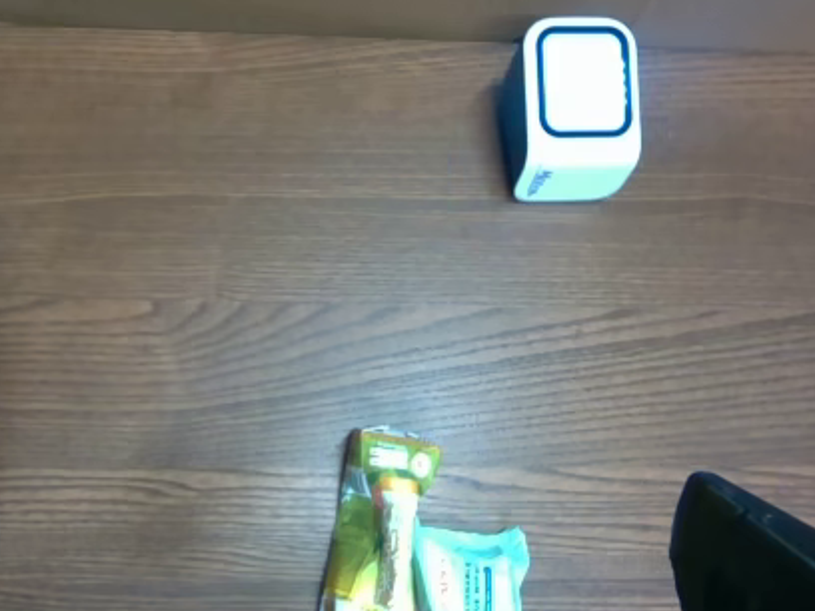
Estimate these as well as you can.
### Say whether the arm needs to shift left or right to align with the teal wipes packet near 468,566.
Right.

### Ignoring left-right and up-down, how far ahead of the fingers along the gripper's axis is the teal wipes packet near 468,566? No need to be exact. Say it as you would aloud.
Eight inches.

### in gripper-cam coordinates, is the teal wipes packet near 468,566 an up move or a down move?
Down.

